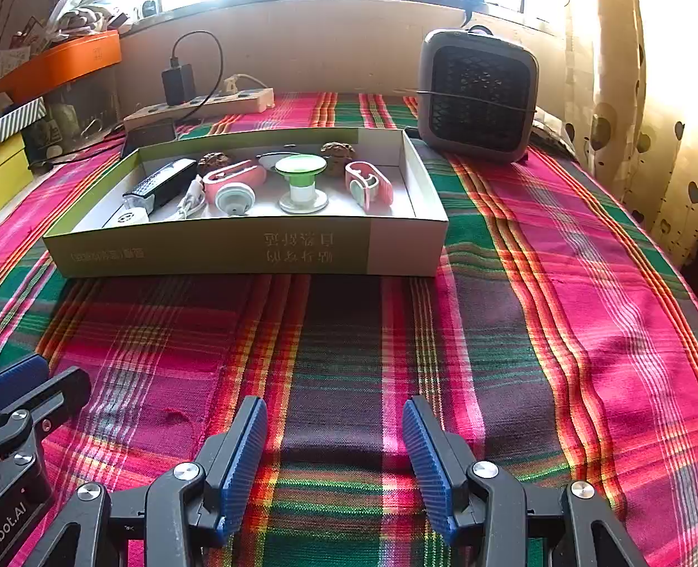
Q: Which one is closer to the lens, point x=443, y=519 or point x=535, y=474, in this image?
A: Point x=443, y=519.
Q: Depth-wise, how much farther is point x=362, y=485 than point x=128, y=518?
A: 50 mm.
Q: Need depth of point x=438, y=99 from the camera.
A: 294 mm.
